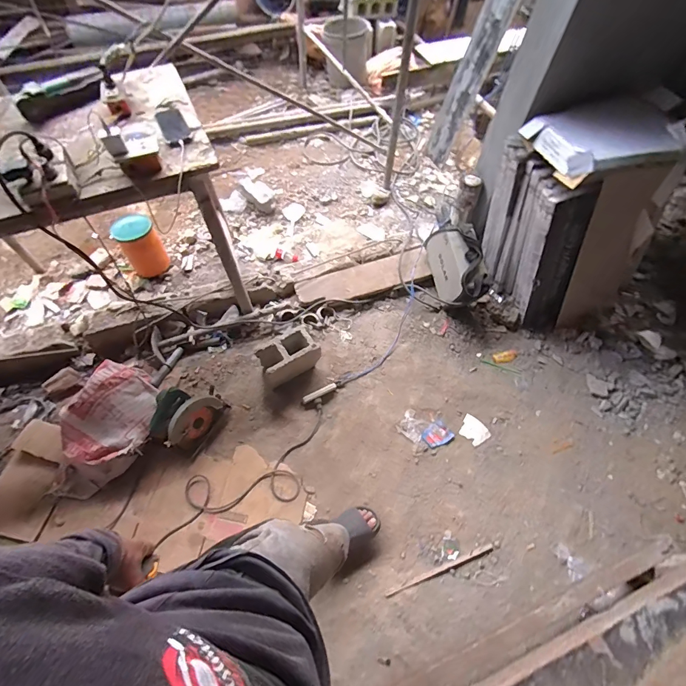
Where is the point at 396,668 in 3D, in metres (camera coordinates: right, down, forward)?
(0.161, 0.988, 1.149)

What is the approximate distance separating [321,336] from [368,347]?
0.720ft

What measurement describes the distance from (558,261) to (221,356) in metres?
1.505

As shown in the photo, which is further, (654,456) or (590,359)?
(590,359)

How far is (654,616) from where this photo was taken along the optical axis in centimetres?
83.1

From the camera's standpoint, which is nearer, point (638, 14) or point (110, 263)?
point (638, 14)

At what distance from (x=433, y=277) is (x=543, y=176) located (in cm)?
59.7

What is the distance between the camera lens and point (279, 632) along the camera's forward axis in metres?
0.434

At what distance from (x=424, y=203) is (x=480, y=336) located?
86.2 cm

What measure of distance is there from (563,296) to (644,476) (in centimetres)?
78.4

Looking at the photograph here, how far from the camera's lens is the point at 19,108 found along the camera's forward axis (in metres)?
1.193

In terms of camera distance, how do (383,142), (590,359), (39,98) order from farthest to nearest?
(383,142), (590,359), (39,98)

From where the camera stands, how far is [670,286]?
189.3cm

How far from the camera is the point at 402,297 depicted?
1.856 m

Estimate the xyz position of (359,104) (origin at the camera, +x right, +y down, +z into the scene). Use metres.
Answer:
(0.105, -1.562, 2.483)

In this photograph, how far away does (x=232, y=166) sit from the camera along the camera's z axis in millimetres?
2280

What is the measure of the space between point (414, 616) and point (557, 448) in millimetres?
818

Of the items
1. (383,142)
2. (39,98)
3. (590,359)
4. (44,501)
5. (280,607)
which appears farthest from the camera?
(383,142)

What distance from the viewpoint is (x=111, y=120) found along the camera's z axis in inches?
45.08

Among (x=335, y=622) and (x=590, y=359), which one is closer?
(x=335, y=622)

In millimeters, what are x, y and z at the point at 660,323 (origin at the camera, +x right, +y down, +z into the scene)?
(1532, -95, 1826)

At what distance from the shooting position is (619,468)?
148.3 cm

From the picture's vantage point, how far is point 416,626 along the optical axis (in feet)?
3.987
